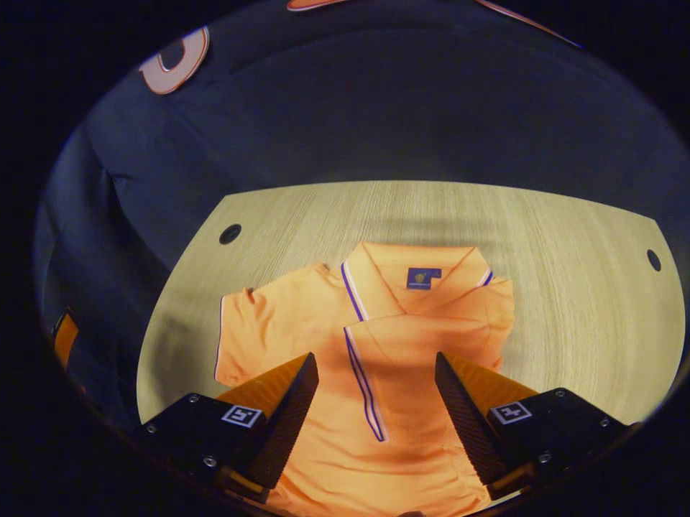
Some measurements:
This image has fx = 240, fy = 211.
| pixel x=202, y=381 → pixel x=421, y=156 length (mm) | 533 |
| pixel x=421, y=156 camera range (mm) | 324 |
| Distance (pixel x=331, y=393, pixel x=202, y=262) (mm) | 383 |
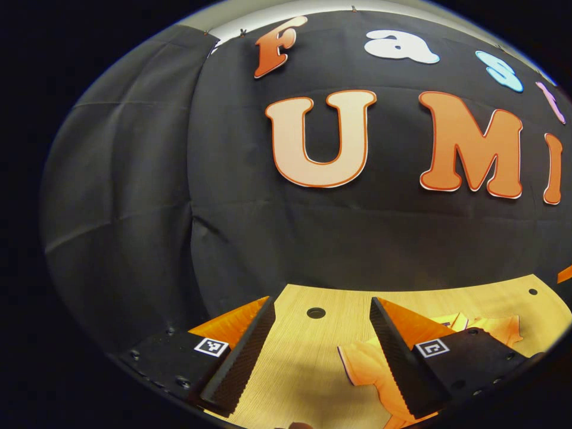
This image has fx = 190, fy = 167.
| pixel x=344, y=206 → pixel x=286, y=200 length (mm) | 172 |
| pixel x=344, y=206 camera range (mm) | 505 |
| Distance (pixel x=230, y=328, pixel x=338, y=119) (mm) | 538 |
